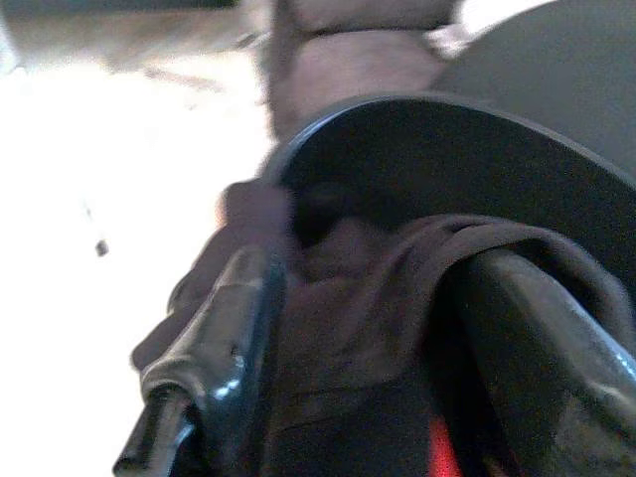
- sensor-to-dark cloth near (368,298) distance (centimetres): 10
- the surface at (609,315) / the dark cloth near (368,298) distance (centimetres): 5
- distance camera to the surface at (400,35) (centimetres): 87
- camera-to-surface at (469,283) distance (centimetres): 9
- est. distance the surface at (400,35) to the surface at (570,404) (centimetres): 94
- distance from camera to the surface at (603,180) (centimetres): 32
